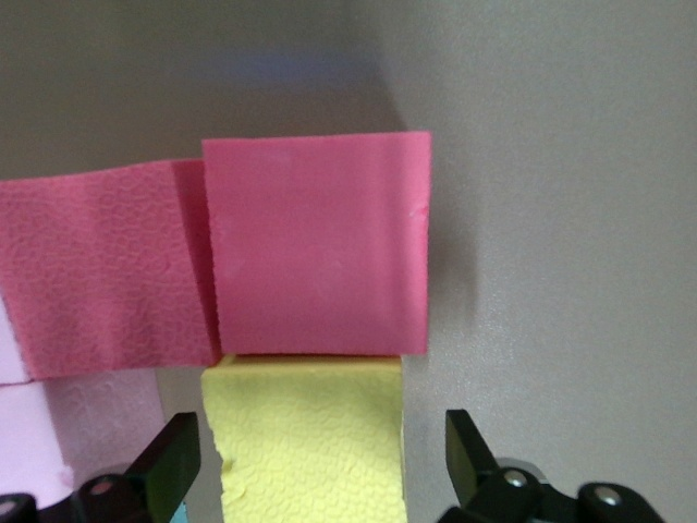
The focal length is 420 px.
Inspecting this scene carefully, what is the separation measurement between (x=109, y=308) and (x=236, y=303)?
39 millimetres

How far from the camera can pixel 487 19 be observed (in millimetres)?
149

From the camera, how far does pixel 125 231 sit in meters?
0.116

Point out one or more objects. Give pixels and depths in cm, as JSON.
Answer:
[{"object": "red cube", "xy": [315, 255], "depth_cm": 11.3}, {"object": "yellow cube", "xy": [310, 442], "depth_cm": 12.2}]

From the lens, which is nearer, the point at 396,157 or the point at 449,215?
the point at 396,157

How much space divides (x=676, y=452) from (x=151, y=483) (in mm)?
208

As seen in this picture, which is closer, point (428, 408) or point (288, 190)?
point (288, 190)

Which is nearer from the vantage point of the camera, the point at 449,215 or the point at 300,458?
the point at 300,458

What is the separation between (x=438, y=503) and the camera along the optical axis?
19.7cm

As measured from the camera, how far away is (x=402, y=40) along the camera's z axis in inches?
6.03

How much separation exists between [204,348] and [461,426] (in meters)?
0.083

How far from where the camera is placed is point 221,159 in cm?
10.9

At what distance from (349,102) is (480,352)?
115mm

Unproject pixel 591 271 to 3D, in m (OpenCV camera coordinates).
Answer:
(0.096, 0.003, 0.167)

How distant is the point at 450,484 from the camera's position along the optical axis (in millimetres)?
194

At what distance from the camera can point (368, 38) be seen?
0.154 m

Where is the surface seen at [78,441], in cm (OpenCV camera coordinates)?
(-9.3, 6.1, 14.3)

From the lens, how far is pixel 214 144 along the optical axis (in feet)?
0.356
